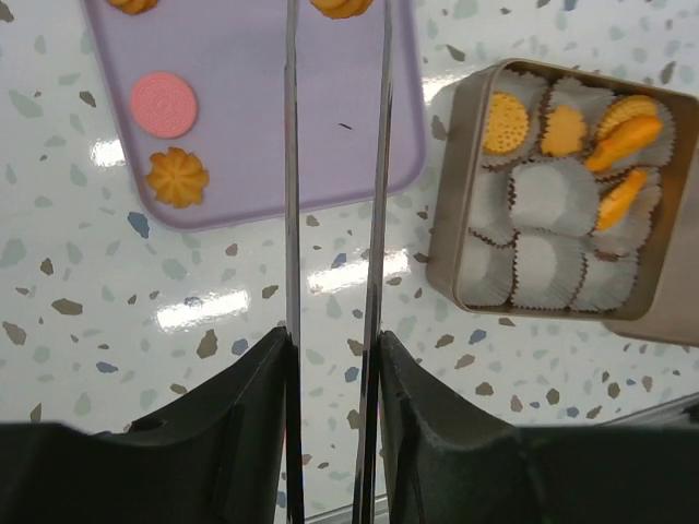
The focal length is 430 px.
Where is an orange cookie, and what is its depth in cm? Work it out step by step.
Position in the image: (508, 119)
Opposite edges: (503, 155), (513, 96)
Size in the image = sqrt((513 - 503)**2 + (155 - 96)**2) = 60 px
Real size ~ 4.7 cm
Distance from the camera = focal length * real size / size in the image = 430 * 4.7 / 60 = 33.7 cm
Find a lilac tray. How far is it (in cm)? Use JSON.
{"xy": [222, 44], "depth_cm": 29.9}
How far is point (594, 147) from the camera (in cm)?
35.1
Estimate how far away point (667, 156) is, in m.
0.35
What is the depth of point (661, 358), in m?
0.44
